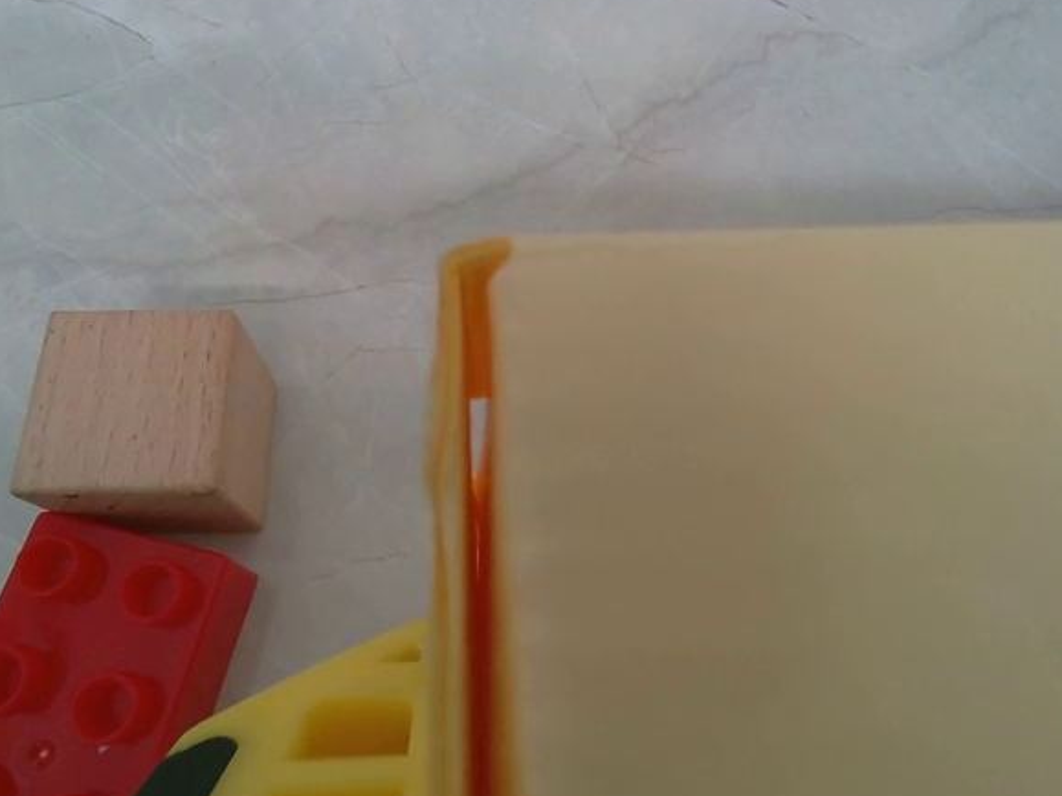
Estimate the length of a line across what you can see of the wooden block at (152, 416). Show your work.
Actual size ≈ 3.8 cm
Endpoints: (30, 407), (270, 426)
Size in the image = √((270 − 30)² + (426 − 407)²) = 241 px
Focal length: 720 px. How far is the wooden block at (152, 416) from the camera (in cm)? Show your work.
Depth = focal length × actual size / size in the image = 720 × 3.8 / 241 = 11.4 cm
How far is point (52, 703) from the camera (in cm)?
9.9
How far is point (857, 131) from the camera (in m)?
0.173
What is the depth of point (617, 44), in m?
0.181
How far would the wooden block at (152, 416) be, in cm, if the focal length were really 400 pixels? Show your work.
Depth = focal length × actual size / size in the image = 400 × 3.8 / 241 = 6.3 cm
